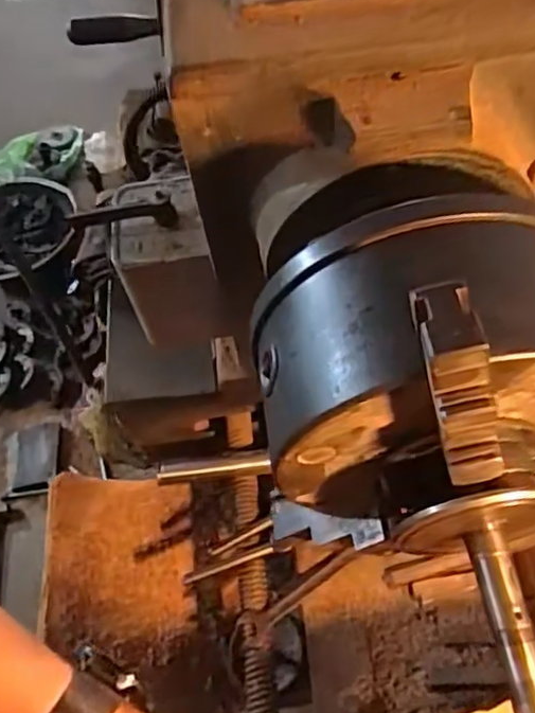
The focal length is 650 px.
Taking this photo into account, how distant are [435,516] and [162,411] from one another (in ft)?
1.623

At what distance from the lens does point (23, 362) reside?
59.04 inches

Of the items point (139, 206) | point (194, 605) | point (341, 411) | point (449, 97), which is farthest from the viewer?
point (194, 605)

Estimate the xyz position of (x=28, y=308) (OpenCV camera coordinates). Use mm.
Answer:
(-563, -118, 1581)

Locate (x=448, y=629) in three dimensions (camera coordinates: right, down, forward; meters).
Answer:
(0.178, 0.264, 0.651)

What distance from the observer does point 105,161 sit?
1.781m

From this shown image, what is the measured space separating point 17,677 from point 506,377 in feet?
0.788

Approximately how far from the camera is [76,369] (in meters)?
1.499

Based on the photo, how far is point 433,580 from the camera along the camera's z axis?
26.79 inches

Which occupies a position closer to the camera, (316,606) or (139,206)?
(139,206)

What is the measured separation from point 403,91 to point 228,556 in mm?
513

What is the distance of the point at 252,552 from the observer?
27.63 inches

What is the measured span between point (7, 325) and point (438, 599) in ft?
4.089

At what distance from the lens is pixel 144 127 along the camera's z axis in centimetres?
167.4

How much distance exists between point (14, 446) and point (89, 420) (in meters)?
0.440

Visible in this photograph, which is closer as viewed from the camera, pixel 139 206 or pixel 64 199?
pixel 139 206

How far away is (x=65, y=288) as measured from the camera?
161.5 cm

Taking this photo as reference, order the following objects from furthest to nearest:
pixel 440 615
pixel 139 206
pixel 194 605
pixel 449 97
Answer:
pixel 194 605, pixel 440 615, pixel 139 206, pixel 449 97

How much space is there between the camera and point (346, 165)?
34.2 cm

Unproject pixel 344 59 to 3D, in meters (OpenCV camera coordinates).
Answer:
(0.043, -0.164, 0.344)

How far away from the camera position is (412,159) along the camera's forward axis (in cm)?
33.6

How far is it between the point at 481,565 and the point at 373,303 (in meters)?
0.135

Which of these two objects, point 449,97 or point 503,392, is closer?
point 503,392
